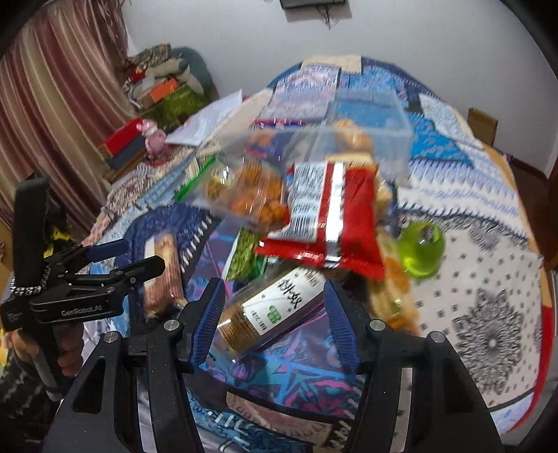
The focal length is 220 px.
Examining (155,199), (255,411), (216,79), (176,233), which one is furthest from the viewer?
(216,79)

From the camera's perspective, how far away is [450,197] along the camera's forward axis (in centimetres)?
19.0

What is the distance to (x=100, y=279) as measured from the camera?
0.122m

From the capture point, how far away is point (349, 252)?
4.88 inches

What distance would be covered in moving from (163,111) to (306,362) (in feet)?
5.651

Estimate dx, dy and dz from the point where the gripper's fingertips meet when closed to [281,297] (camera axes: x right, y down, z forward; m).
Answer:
(0.004, 0.005, 0.002)

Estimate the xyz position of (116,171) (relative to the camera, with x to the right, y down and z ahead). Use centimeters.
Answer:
(-85.1, -32.5, 91.8)

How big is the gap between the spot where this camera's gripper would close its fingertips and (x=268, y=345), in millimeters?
49

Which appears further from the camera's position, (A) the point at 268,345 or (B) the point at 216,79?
(B) the point at 216,79

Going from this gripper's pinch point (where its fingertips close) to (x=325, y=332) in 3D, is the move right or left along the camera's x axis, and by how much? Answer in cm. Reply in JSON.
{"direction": "right", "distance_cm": 3.7}

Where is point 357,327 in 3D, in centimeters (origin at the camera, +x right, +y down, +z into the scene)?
(3.3, 3.7, 7.3)

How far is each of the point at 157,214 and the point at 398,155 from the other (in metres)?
0.354

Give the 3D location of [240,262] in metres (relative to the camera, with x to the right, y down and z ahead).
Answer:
(-0.026, 0.025, 0.171)

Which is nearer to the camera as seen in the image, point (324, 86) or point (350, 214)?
point (350, 214)

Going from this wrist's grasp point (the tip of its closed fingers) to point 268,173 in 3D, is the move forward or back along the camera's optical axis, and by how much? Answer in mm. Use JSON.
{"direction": "forward", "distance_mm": 58}

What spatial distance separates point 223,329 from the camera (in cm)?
13.0

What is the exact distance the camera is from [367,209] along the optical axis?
132 mm

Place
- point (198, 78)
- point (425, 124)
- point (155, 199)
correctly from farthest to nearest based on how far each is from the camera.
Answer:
point (198, 78)
point (155, 199)
point (425, 124)

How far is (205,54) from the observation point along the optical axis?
1.211 meters

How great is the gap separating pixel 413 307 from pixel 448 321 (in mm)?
49

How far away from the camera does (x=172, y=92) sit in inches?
48.08

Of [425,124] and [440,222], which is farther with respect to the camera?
[425,124]

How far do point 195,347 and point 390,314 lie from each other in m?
0.114

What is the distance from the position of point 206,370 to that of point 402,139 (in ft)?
0.897

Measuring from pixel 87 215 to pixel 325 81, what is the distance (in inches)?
72.16

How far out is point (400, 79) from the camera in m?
0.418

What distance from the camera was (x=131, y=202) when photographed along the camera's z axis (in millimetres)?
691
